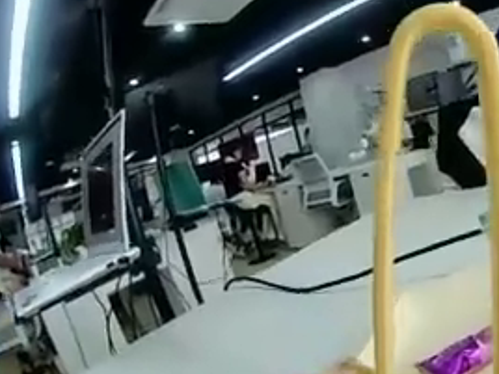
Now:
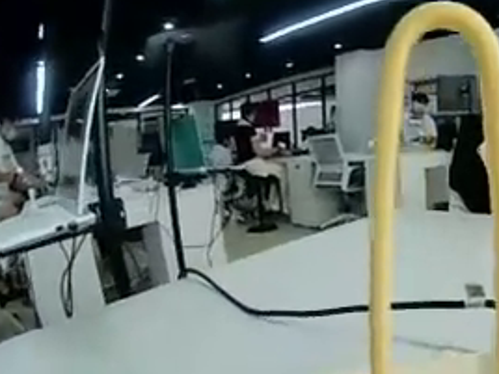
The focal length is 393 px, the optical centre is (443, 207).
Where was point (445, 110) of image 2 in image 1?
[417, 110]
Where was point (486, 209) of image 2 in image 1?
[476, 184]
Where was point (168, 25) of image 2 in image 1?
[134, 81]
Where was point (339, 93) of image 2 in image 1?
[311, 115]
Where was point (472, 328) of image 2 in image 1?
[486, 258]
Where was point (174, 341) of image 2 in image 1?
[243, 326]
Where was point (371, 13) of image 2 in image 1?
[329, 31]
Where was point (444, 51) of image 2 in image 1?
hidden
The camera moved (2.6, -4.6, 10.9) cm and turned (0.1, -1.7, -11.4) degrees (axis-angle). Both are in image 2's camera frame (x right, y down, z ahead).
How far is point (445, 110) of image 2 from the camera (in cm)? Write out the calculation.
Match in image 1: (417, 110)
Lens distortion: small
Corrected for the turn = (417, 110) rotated by (-0.1, 1.7, 11.4) degrees = (448, 109)
Parallax in x = 448 - 445 = 3 px, too small to triangulate
Depth by eye ~ 380.6 cm
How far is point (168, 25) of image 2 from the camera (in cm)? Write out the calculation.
Match in image 1: (134, 81)
Lens distortion: too large to triangulate
Depth by eye ~ 352.8 cm
